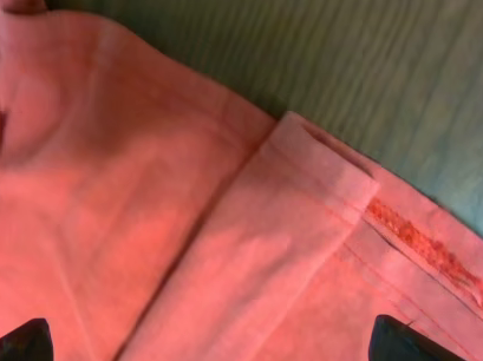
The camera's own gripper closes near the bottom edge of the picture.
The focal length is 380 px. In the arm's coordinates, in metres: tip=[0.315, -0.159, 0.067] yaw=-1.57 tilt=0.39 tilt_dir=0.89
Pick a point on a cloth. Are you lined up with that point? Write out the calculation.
Cloth: pixel (160, 220)
Where the gripper would land: (260, 260)
Gap right in the picture: about -0.048 m
Gap up in the picture: about 0.013 m
Picture right, in the arm's axes = (cos(yaw), sin(yaw)) = (cos(-1.57), sin(-1.57)) = (0.001, -1.000)
Picture up, in the arm's axes = (-sin(yaw), cos(yaw)) = (1.000, 0.001)
Move = gap right * picture right + gap up * picture up = -0.048 * (0.001, -1.000) + 0.013 * (1.000, 0.001) = (0.013, 0.048) m
New position = tip + move = (0.315, -0.159) + (0.013, 0.048) = (0.328, -0.111) m
Distance to move = sqrt(0.013^2 + 0.048^2) = 0.050 m
Lined up (within 0.02 m)? 0.050 >= 0.02, so no
